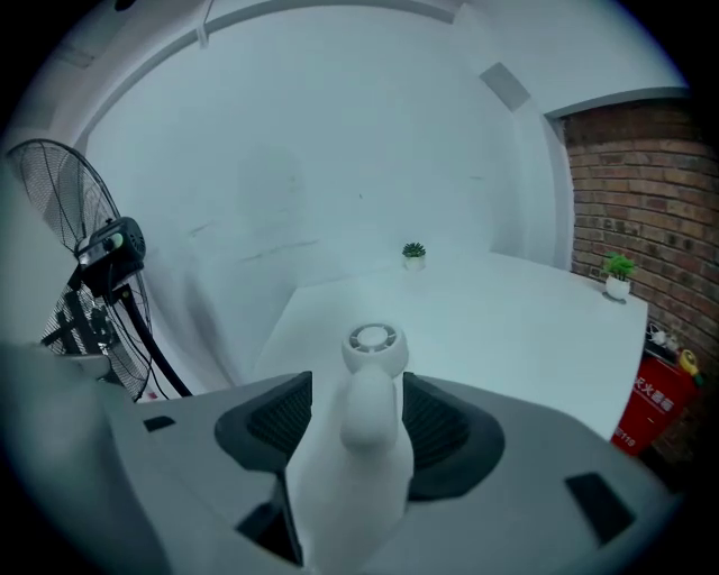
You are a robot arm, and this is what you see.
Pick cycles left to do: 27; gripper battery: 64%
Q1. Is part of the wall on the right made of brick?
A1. Yes, it is.

Q2. What distance separates pixel (482, 334) from the camera? Tell me briefly.
A2. The camera is separated from pixel (482, 334) by 0.199 m.

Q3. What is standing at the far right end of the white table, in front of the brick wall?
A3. It is a small green plant in a white pot.

Q4. The small white handheld fan at (372, 343) and pixel (330, 210): which is further from the camera? Answer in a sentence.
A4. Between the small white handheld fan at (372, 343) and pixel (330, 210), the more distant from the lens is pixel (330, 210).

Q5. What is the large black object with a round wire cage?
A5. It is an electric fan.

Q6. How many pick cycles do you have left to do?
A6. I have 27 pick cycles left to do.

